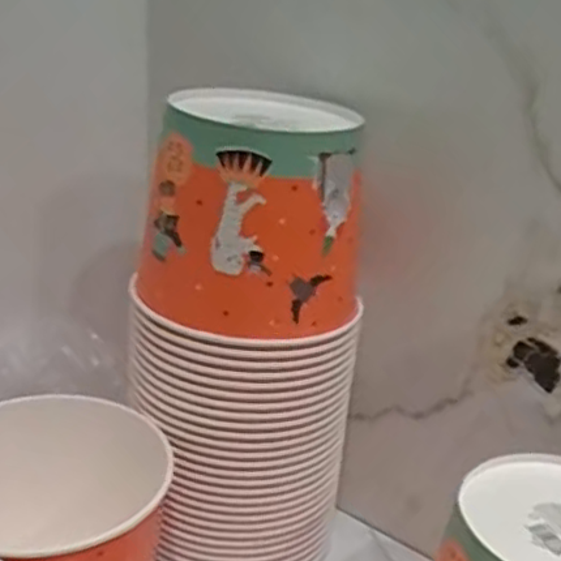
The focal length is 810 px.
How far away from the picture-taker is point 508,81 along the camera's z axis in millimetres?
505

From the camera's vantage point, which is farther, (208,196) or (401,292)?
(401,292)

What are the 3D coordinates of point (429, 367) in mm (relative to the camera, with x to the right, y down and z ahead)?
(110, 64, 596)

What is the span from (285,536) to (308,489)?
0.040 m

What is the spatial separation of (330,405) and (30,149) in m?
0.293

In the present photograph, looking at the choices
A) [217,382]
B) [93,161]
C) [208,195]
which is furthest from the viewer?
[93,161]

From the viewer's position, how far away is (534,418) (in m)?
0.560

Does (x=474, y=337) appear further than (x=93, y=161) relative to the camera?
No

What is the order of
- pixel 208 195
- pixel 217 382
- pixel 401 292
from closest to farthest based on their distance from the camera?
pixel 208 195 < pixel 217 382 < pixel 401 292

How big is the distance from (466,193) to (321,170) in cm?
11.3

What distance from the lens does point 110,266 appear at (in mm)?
701

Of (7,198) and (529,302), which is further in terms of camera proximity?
(7,198)

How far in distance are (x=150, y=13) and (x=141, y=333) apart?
10.36 inches

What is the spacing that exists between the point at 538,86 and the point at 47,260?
1.379ft

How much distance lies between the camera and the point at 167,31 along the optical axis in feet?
2.211

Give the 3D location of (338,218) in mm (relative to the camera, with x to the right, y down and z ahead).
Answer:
(36, -39, 512)

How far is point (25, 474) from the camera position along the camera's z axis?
582mm

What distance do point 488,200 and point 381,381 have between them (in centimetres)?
17.0

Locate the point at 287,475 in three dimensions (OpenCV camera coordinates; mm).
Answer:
(5, 143, 587)

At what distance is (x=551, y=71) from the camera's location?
490 mm

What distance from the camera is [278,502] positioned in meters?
0.592

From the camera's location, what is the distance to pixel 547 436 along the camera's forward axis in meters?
0.557

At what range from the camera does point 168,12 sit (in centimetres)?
66.4
